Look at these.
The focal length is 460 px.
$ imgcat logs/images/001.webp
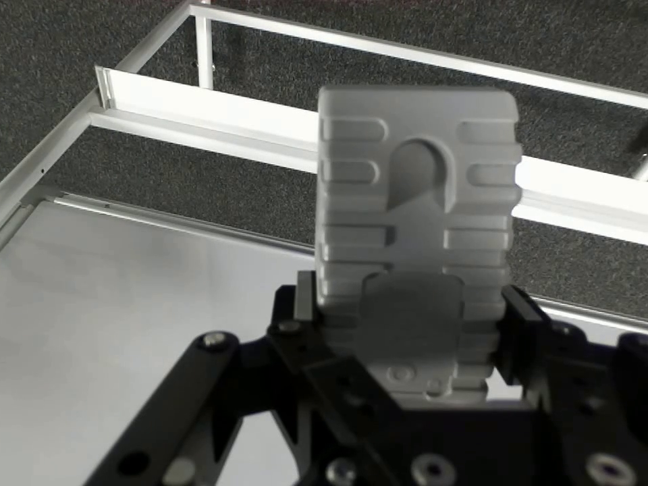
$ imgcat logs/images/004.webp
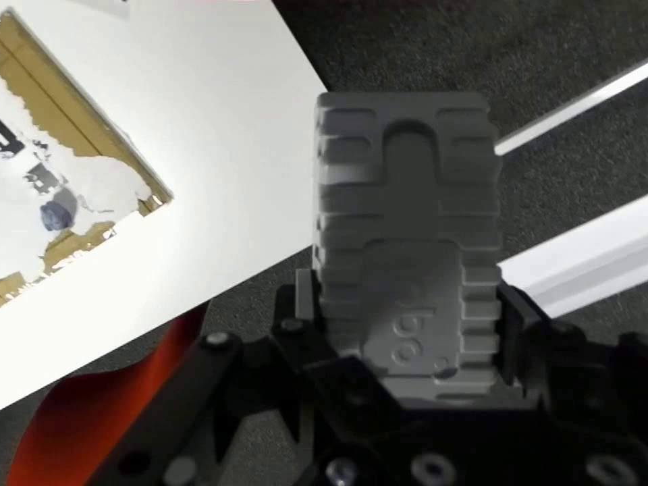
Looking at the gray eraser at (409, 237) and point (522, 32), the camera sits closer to the gray eraser at (409, 237).
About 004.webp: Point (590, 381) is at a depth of 9.8 centimetres.
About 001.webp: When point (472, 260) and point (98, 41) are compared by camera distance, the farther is point (98, 41).
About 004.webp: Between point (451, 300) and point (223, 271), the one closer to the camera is point (451, 300).
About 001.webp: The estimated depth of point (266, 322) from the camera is 51.9 centimetres.
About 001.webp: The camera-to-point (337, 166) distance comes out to 13.1 centimetres.
